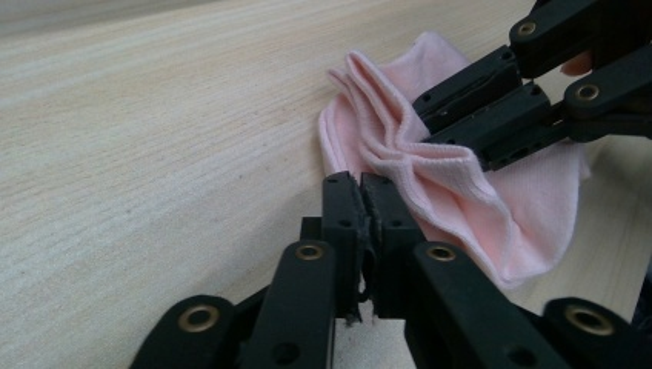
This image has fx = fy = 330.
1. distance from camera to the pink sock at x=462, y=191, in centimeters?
It's roughly 10 cm from the lens.
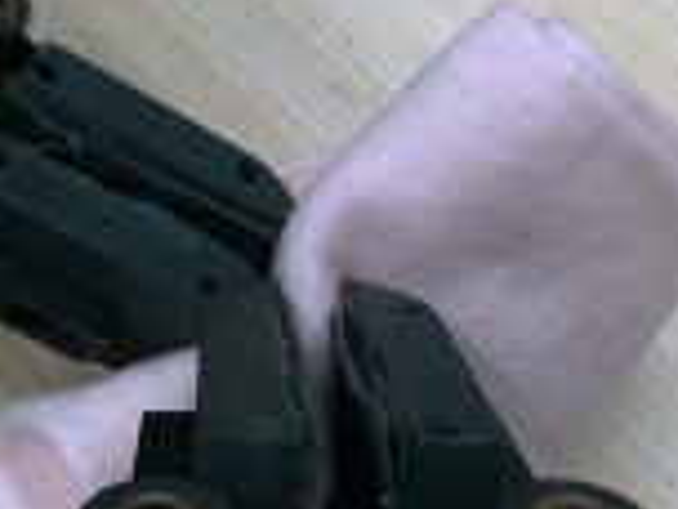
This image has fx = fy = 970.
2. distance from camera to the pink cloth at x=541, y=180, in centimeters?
It's roughly 9 cm from the lens.
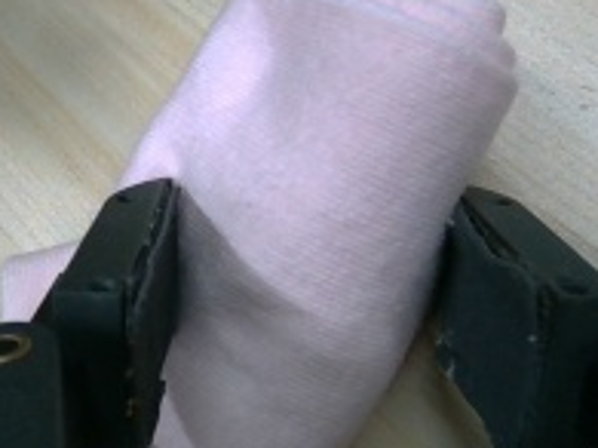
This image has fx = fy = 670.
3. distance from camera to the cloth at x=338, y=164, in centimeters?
It's roughly 8 cm from the lens.
